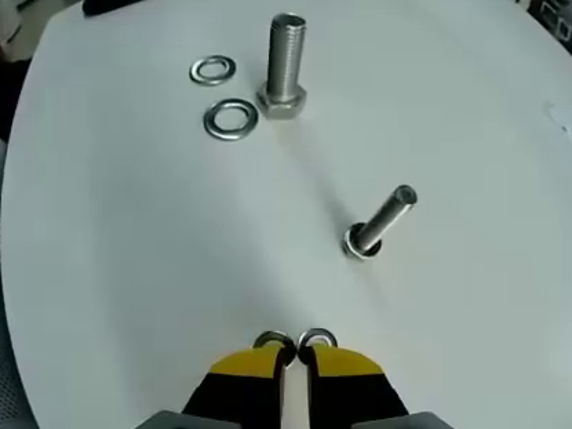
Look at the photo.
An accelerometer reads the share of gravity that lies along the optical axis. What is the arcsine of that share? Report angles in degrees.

66°.

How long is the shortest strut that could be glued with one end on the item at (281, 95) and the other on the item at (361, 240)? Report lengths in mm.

81 mm.

